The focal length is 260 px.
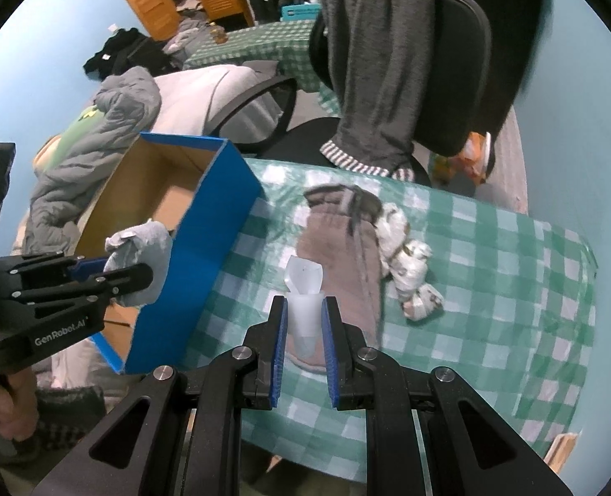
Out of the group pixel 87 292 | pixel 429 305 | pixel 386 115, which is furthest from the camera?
pixel 386 115

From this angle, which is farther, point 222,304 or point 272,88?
point 272,88

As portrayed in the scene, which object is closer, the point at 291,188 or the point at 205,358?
the point at 205,358

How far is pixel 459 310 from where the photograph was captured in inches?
10.05

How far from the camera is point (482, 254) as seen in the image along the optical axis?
0.878ft

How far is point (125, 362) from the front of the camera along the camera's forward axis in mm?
208

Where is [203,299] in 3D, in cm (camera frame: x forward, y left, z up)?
(32.5, 13.9, -7.1)

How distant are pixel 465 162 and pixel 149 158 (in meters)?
0.882

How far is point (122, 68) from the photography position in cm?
112.0

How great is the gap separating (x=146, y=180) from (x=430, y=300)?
48.2 cm

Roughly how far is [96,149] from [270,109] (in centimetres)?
91.8

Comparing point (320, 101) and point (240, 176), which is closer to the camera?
point (240, 176)

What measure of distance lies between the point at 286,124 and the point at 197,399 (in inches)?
30.13

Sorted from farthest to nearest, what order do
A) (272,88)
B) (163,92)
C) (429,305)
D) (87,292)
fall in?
(163,92)
(272,88)
(429,305)
(87,292)

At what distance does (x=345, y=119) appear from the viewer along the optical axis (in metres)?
0.606

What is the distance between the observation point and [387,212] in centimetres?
27.9

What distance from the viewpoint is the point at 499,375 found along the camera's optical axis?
0.700 feet

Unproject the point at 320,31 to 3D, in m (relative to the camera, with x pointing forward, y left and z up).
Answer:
(0.449, -0.036, 0.515)

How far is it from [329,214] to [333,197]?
1.9 cm

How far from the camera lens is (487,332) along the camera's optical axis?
237 mm

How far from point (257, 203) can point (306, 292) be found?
26.1 centimetres

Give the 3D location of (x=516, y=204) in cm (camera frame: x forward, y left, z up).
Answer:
(53.7, -60.0, 12.0)

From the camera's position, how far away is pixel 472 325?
9.66 inches
